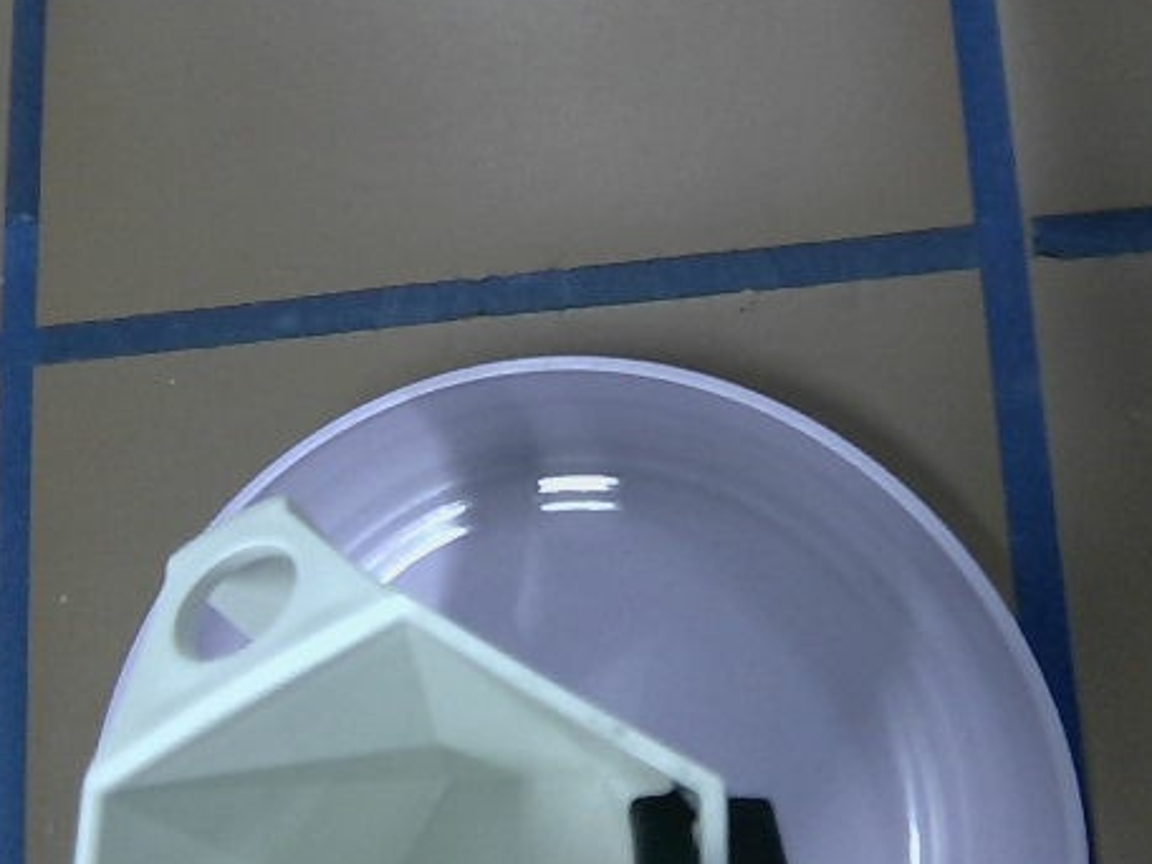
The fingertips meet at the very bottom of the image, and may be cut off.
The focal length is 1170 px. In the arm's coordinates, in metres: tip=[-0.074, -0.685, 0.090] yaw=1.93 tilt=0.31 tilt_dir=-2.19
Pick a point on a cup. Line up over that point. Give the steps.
Cup: pixel (357, 837)
Going straight down, the gripper lands at: (758, 769)
Gap right in the picture ≈ -0.059 m
Gap up in the picture ≈ -0.003 m
Picture right, in the arm's axes = (cos(yaw), sin(yaw)) = (cos(1.93), sin(1.93)) = (-0.352, 0.936)
Picture up, in the arm's axes = (-sin(yaw), cos(yaw)) = (-0.936, -0.352)
Move = gap right × picture right + gap up × picture up = -0.059 × (-0.352, 0.936) + (-0.003) × (-0.936, -0.352) = (0.024, -0.054) m
Target = tip + move = (-0.074, -0.685) + (0.024, -0.054) = (-0.050, -0.739) m
Length of the move = √(0.024² + (-0.054)²) = 0.059 m
Lined up to begin with (within 0.02 m)? 0.059 ≥ 0.02, so no
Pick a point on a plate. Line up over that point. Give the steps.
Plate: pixel (822, 582)
Going straight down, the gripper lands at: (758, 769)
Gap right in the picture ≈ 0.014 m
Gap up in the picture ≈ 0.038 m
Picture right, in the arm's axes = (cos(yaw), sin(yaw)) = (cos(1.93), sin(1.93)) = (-0.352, 0.936)
Picture up, in the arm's axes = (-sin(yaw), cos(yaw)) = (-0.936, -0.352)
Move = gap right × picture right + gap up × picture up = 0.014 × (-0.352, 0.936) + 0.038 × (-0.936, -0.352) = (-0.040, 0.000) m
Target = tip + move = (-0.074, -0.685) + (-0.040, 0.000) = (-0.114, -0.685) m
Length of the move = √((-0.040)² + 0.000²) = 0.040 m
Lined up to begin with (within 0.02 m)? 0.040 ≥ 0.02, so no
